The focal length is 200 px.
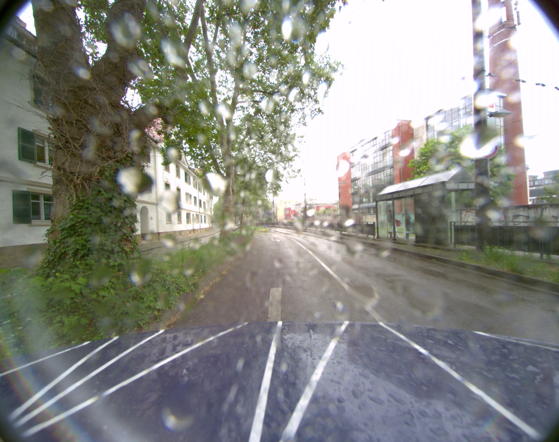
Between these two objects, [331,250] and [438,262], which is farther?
[331,250]

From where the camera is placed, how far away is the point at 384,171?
37.2m

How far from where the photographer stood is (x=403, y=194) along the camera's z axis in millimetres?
9619

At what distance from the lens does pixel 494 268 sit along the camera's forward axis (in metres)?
5.31

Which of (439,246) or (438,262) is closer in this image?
(438,262)

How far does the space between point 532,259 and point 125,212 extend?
28.9ft

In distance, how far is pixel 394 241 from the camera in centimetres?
1038

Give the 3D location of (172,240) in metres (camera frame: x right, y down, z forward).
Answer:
(-11.49, 1.83, 20.82)

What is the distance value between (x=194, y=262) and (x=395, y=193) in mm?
10301

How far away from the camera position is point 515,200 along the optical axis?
92.5 feet

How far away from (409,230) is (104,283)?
12181mm

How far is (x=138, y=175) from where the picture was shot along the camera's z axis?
12.2 feet

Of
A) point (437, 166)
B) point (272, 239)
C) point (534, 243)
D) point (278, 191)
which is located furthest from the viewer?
point (437, 166)

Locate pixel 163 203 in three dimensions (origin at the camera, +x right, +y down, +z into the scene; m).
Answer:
(-12.57, -2.12, 21.08)

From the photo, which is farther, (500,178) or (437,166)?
(437,166)

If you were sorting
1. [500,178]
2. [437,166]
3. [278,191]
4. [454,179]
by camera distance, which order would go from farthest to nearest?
[437,166] > [500,178] > [278,191] > [454,179]

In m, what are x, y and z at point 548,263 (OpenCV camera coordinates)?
(6.99, 1.05, 5.12)

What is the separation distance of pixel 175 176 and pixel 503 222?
30.8 meters

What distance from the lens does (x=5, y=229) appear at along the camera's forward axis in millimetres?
8535

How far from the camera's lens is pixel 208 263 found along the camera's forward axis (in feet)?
18.5

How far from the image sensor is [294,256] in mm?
9056

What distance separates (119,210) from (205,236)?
1020 inches

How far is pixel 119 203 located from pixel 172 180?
76.2ft
